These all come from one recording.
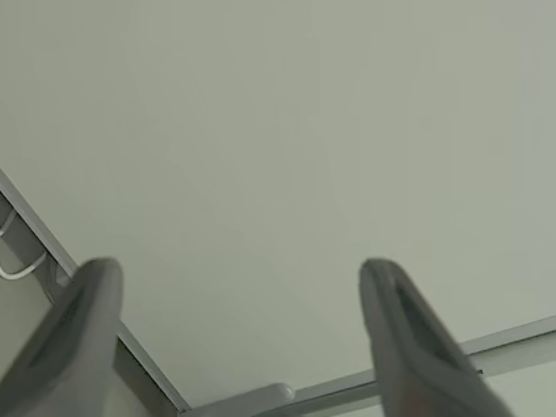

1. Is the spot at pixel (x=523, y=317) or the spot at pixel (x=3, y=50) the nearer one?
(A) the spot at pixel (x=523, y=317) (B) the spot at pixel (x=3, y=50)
B
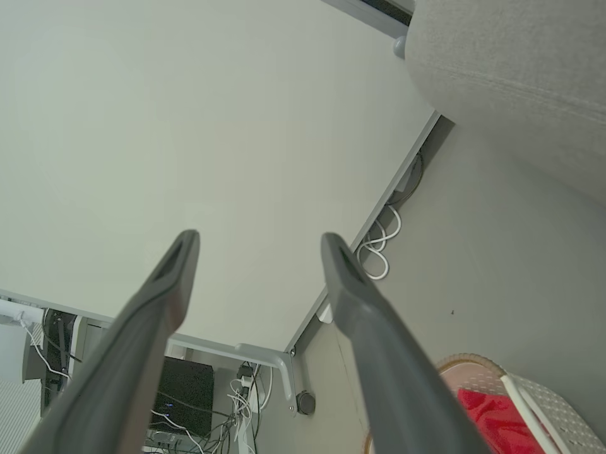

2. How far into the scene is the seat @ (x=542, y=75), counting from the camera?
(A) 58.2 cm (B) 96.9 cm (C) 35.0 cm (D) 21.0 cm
D
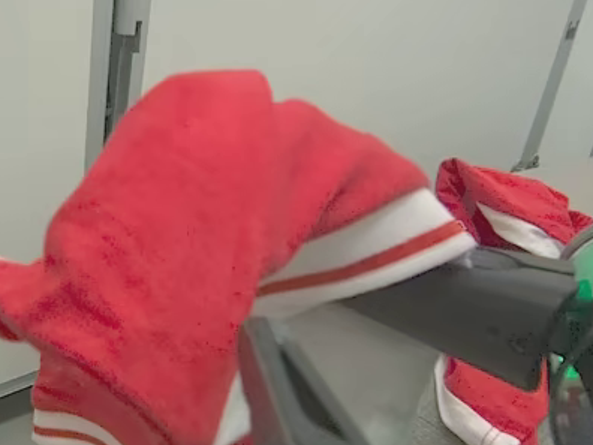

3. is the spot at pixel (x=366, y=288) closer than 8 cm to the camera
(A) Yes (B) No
B
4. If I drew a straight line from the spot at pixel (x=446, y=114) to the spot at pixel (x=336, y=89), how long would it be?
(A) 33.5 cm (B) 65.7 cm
A
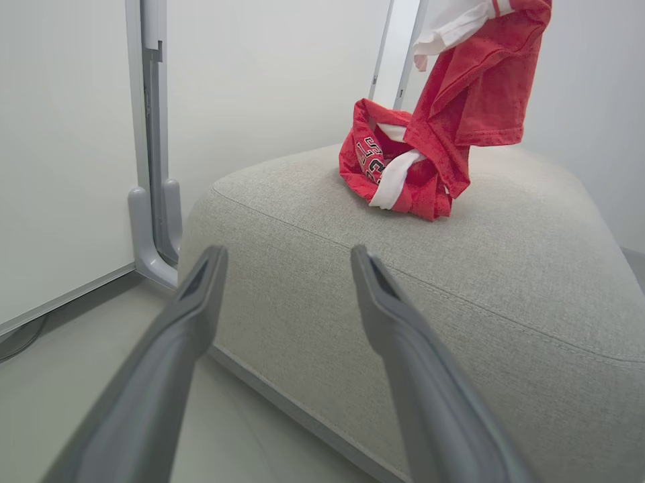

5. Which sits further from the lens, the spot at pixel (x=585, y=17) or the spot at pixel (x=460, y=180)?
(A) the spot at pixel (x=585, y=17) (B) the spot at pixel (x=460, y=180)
A
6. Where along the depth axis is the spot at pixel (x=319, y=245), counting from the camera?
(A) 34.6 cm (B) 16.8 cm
A
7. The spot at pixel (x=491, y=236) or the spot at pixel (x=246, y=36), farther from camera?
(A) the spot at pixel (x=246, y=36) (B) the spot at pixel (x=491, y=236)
A
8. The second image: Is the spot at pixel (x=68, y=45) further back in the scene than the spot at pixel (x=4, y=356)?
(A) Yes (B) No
B
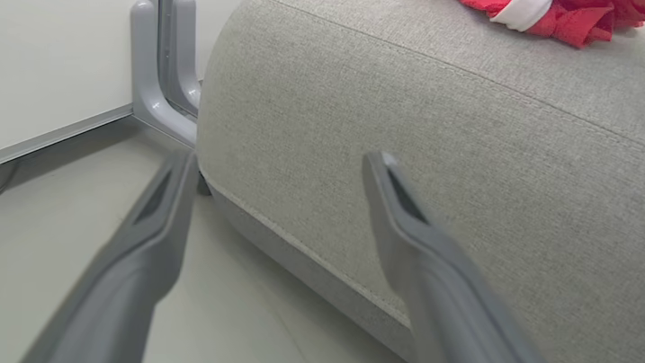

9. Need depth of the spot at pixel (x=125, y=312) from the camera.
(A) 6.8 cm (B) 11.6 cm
A
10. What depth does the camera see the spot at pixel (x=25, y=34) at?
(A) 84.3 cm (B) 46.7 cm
B
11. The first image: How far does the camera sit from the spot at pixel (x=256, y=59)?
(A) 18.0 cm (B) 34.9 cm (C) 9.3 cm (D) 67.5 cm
D
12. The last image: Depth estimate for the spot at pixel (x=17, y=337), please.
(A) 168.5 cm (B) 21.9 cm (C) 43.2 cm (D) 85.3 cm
C
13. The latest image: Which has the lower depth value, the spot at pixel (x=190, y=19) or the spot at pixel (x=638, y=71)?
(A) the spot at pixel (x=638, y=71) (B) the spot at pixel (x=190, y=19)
A
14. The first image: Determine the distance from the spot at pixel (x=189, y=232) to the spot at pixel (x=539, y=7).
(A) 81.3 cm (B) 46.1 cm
B
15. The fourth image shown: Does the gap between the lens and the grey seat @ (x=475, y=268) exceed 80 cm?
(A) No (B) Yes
A
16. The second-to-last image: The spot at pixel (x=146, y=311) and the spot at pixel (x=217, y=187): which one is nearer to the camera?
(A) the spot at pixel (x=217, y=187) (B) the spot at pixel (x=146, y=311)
A
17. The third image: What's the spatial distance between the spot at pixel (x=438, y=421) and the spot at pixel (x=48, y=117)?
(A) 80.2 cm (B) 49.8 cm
B
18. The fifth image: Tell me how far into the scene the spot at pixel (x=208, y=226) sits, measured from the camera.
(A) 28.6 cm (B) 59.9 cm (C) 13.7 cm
B
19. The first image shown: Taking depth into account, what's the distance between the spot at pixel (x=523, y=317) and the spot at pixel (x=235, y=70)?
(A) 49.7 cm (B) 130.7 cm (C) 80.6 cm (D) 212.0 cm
A
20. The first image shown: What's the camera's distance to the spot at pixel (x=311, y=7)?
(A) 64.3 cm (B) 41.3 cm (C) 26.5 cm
A
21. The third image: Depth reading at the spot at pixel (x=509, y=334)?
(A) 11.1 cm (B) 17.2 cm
B
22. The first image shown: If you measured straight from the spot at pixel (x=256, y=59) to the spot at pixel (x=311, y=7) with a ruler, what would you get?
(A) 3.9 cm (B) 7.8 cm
B
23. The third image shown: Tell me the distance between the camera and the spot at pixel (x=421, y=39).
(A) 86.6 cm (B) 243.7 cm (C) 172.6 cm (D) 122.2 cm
D
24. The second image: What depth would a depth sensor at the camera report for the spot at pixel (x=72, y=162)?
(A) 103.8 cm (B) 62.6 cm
B
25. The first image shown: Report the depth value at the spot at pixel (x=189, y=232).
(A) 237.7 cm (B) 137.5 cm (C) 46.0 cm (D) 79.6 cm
D
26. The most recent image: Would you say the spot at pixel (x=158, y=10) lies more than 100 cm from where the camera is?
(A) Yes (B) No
B
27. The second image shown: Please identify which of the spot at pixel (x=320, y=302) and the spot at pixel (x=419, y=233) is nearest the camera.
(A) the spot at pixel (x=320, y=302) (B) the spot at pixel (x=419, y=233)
B
